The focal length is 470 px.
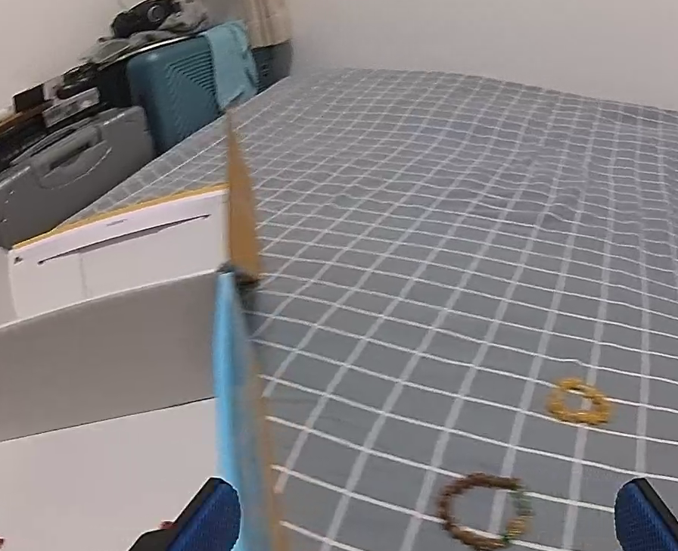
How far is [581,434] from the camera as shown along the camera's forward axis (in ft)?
0.98

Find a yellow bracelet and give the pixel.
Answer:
(580, 403)

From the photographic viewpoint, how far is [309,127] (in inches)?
39.00

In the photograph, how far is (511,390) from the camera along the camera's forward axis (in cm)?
34.7

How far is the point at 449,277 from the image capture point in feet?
1.62

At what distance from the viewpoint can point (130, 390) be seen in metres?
0.35

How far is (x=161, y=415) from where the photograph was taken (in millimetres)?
361

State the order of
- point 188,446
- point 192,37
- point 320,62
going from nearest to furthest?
point 188,446 → point 192,37 → point 320,62

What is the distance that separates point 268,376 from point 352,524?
0.15 meters

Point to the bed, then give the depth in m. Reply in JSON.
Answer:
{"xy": [496, 227], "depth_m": 0.587}

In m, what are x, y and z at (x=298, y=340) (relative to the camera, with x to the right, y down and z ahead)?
(-0.038, 0.058, 0.425)

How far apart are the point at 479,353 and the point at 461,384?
43 mm

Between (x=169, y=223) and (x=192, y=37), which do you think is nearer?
(x=169, y=223)

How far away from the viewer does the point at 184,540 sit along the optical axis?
0.08 metres

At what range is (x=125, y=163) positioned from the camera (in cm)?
97.4

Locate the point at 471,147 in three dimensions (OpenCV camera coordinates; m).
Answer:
(0.241, -0.250, 0.842)

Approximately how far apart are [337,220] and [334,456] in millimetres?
380

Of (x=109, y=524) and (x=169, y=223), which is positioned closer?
(x=109, y=524)

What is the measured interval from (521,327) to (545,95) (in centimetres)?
81.2
